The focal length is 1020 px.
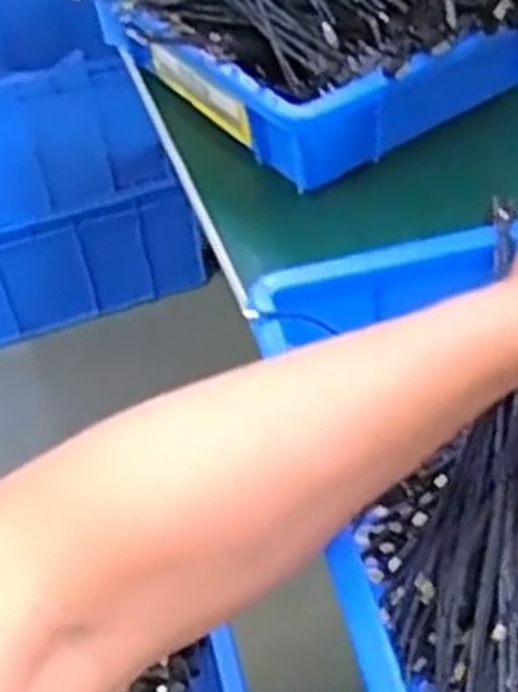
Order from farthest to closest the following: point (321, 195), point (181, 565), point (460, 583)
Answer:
point (321, 195) > point (460, 583) > point (181, 565)

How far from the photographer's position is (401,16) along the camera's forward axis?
0.680 metres

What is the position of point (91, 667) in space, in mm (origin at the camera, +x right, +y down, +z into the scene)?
(-52, 100, 327)

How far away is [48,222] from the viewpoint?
1.618 m

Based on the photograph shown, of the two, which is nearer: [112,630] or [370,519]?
[112,630]

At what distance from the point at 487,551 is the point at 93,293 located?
1.356 metres

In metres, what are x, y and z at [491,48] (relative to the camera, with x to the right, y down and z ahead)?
(0.165, -0.210, 0.701)

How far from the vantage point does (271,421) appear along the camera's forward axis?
36.1cm

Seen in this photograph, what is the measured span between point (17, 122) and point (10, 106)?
0.029 m

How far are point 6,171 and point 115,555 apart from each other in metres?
1.319

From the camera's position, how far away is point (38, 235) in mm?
1636

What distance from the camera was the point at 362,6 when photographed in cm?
68.4

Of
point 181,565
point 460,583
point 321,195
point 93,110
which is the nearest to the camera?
point 181,565

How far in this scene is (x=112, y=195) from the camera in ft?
5.288

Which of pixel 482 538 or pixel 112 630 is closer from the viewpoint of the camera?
pixel 112 630

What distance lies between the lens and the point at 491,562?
17.66 inches

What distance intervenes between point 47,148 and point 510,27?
1.000 metres

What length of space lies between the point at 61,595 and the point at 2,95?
50.64 inches

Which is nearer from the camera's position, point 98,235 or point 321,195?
point 321,195

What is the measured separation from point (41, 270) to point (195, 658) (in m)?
1.065

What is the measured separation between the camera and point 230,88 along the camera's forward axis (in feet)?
2.259

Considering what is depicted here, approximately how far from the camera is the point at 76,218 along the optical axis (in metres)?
1.632

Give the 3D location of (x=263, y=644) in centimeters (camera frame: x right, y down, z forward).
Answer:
(0.6, 31.9, 110.5)
